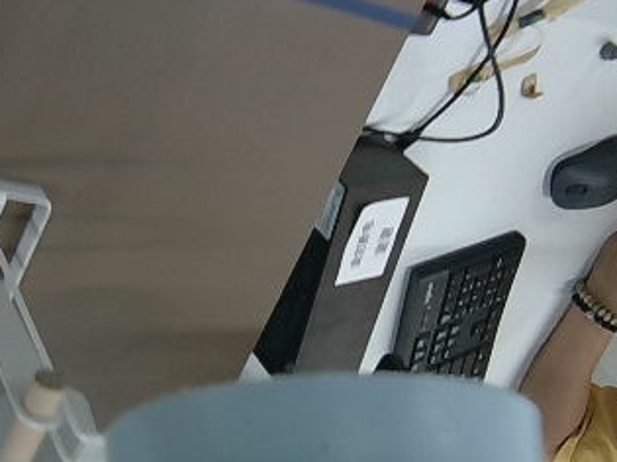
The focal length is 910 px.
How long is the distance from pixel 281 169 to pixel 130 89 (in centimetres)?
12.9

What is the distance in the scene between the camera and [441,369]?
102.7 cm

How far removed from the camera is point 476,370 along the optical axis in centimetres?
107.3

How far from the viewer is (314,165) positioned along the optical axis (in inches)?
23.44

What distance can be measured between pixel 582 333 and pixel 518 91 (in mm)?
399

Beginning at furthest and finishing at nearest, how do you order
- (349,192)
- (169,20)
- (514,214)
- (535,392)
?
(535,392) > (514,214) > (349,192) > (169,20)

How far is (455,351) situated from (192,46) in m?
0.622

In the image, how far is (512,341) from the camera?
1.112 metres

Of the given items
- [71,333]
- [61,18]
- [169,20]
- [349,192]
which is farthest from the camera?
[349,192]

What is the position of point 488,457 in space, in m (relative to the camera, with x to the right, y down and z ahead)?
(0.024, 0.031, 0.122)

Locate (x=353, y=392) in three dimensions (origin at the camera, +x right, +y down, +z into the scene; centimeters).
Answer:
(0.6, 2.1, 11.6)

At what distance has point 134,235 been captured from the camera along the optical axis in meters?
0.548

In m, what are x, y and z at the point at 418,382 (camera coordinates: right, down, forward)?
(0.014, 0.020, 0.119)

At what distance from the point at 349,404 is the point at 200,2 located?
39.6 cm

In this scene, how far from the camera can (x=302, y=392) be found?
0.115 meters

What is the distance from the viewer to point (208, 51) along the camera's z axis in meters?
0.499

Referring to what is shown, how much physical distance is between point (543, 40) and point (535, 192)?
0.189m

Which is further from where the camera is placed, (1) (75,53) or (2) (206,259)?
(2) (206,259)

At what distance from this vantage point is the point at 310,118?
0.569m

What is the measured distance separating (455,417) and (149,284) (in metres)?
0.476

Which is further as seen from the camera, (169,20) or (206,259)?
(206,259)

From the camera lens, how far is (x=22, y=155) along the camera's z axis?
0.474 meters

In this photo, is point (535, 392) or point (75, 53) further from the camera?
point (535, 392)
